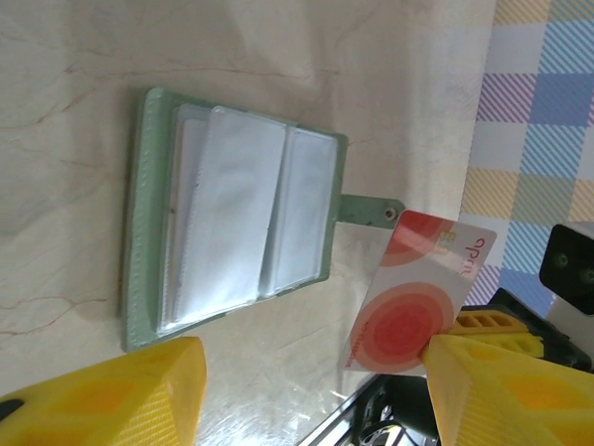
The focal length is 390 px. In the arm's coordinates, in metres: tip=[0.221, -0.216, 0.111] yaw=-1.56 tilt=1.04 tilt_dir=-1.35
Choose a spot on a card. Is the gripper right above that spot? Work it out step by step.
Card: pixel (415, 292)
Spot straight below the gripper: (87, 271)
Error right in the image ≈ 0.097 m
Error up in the image ≈ -0.028 m
Image right, in the arm's axes = (cos(yaw), sin(yaw)) = (cos(-1.56), sin(-1.56)) = (0.011, -1.000)
Image up, in the arm's axes = (-sin(yaw), cos(yaw)) = (1.000, 0.011)
Move = error right × image right + error up × image up = 0.097 × (0.011, -1.000) + (-0.028) × (1.000, 0.011) = (-0.027, -0.097) m
Target = tip + move = (0.221, -0.216) + (-0.027, -0.097) = (0.194, -0.313) m
Length of the move = √((-0.027)² + (-0.097)²) = 0.101 m
Lined up (within 0.02 m)? 0.101 ≥ 0.02, so no
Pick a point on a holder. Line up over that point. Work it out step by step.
Holder: pixel (233, 218)
Spot straight below the gripper: (87, 271)
Error right in the image ≈ 0.060 m
Error up in the image ≈ 0.006 m
Image right, in the arm's axes = (cos(yaw), sin(yaw)) = (cos(-1.56), sin(-1.56)) = (0.011, -1.000)
Image up, in the arm's axes = (-sin(yaw), cos(yaw)) = (1.000, 0.011)
Move = error right × image right + error up × image up = 0.060 × (0.011, -1.000) + 0.006 × (1.000, 0.011) = (0.007, -0.060) m
Target = tip + move = (0.221, -0.216) + (0.007, -0.060) = (0.228, -0.276) m
Length of the move = √(0.007² + (-0.060)²) = 0.060 m
Lined up before the move (within 0.02 m)? 0.060 ≥ 0.02, so no
